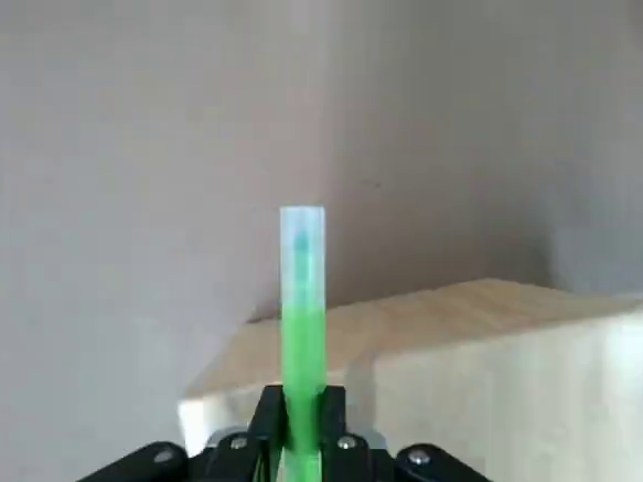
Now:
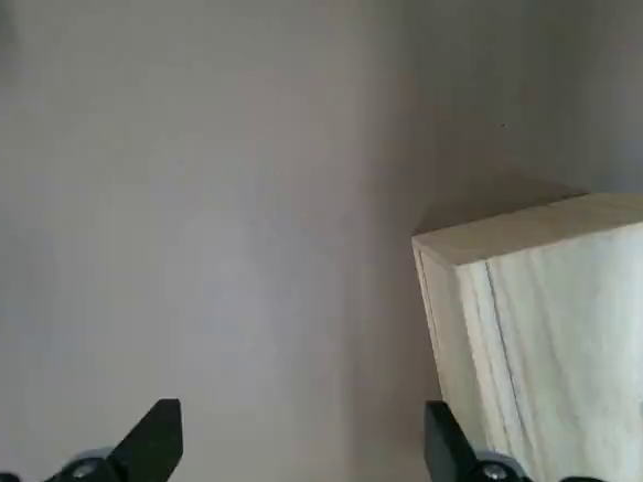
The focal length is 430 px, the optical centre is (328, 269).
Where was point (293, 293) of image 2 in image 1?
[75, 395]
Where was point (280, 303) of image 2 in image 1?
[56, 408]
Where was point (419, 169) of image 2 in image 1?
[251, 235]
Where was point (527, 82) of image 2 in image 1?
[393, 131]
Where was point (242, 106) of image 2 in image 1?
[15, 140]
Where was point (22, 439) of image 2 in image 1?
out of view
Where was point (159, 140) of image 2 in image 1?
out of view
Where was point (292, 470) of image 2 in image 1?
out of view
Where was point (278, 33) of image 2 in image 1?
[68, 52]
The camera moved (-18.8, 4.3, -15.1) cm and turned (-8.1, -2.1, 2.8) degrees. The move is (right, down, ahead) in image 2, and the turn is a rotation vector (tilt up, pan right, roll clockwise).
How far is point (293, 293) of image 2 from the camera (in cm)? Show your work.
Same point in image 1: (75, 395)
Lens distortion: small
With the camera's turn undone = (75, 395) rotated by (8.1, 2.1, -2.8) degrees = (108, 340)
Shift in x = 108 − 293 = -185 px
Pixels from centre = 108 − 328 = -220 px
Depth = (focal length × move right − pixels from centre × move ahead) / shift = (430 × (-18.8) − (-220) × (-15.1)) / (-185) = (-8084 − 3322) / (-185) = -11406 / (-185) = 61.7 cm
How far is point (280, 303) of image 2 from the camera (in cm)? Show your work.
Same point in image 1: (56, 408)
Lens distortion: small
With the camera's turn undone = (56, 408) rotated by (8.1, 2.1, -2.8) degrees = (92, 353)
Shift in x = 92 − 280 = -188 px
Pixels from centre = 92 − 328 = -236 px
Depth = (focal length × move right − pixels from centre × move ahead) / shift = (430 × (-18.8) − (-236) × (-15.1)) / (-188) = (-8084 − 3563.6) / (-188) = -11647.6 / (-188) = 62.0 cm
